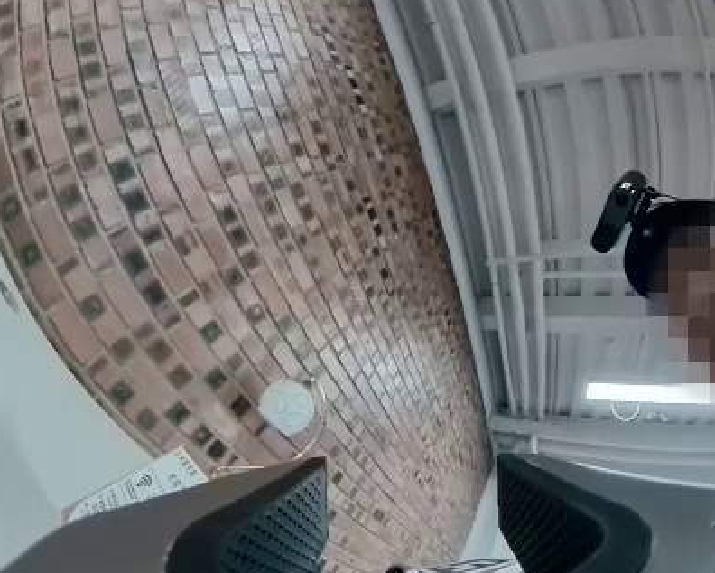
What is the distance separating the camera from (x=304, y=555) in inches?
2.46

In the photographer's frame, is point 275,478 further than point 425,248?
No

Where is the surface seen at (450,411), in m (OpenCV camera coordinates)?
(0.600, 0.832, 1.624)

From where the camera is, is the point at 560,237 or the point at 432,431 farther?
the point at 560,237

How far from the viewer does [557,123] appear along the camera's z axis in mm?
1357

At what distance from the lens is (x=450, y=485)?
1.62 meters

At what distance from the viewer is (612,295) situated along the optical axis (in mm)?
1560

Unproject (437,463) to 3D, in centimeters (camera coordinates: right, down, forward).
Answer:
(48.1, 113.8, 148.0)

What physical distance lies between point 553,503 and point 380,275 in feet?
3.57

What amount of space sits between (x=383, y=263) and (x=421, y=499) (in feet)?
4.60

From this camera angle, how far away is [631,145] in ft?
3.62

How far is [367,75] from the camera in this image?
1.11 metres

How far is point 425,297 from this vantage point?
55.16 inches

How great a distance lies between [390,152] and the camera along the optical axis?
1.22 m

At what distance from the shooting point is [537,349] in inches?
68.61

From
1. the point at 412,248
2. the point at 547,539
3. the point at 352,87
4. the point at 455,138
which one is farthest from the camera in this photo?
the point at 455,138

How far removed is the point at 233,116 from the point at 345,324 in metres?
0.73

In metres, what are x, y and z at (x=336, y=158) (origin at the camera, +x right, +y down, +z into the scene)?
(-0.084, -0.463, 0.971)

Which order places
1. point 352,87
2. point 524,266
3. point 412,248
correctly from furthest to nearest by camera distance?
point 524,266 → point 412,248 → point 352,87

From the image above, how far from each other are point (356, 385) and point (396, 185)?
90.3cm

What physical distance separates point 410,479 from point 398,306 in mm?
959

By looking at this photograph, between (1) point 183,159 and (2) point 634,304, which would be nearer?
(1) point 183,159

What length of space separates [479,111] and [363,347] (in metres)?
1.35
